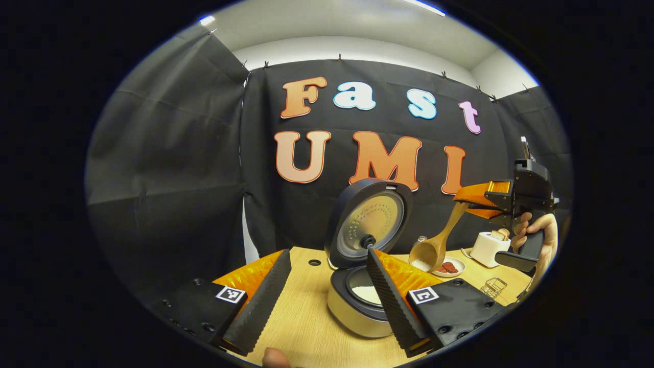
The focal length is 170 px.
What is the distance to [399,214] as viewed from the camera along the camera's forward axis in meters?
0.388

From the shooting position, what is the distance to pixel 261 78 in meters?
0.847

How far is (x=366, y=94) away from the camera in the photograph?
0.756m

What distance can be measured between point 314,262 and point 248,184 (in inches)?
25.40

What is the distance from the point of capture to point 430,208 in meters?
0.744

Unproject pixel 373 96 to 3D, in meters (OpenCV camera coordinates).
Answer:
(0.261, -0.571, 0.750)

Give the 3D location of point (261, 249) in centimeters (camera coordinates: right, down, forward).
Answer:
(-44.7, 48.6, 98.2)

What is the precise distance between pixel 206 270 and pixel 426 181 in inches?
49.21

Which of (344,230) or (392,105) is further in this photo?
(392,105)

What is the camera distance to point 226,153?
771 millimetres

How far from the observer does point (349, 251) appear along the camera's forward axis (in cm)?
35.8

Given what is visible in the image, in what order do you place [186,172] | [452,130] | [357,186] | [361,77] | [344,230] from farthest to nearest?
[361,77]
[452,130]
[186,172]
[344,230]
[357,186]

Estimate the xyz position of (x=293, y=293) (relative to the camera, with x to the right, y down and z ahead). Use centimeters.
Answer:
(-10.4, 38.0, 40.4)

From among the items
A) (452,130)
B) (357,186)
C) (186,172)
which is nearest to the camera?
(357,186)

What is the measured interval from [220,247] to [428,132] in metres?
1.324

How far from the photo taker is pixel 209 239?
24.30 inches

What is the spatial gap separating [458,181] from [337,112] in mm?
808

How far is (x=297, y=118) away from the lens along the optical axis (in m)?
0.825

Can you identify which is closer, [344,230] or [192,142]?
[344,230]

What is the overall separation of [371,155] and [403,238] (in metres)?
0.529

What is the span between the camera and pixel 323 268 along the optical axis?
0.598 m

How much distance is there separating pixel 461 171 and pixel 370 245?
30.96 inches

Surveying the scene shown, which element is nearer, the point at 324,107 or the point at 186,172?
the point at 186,172
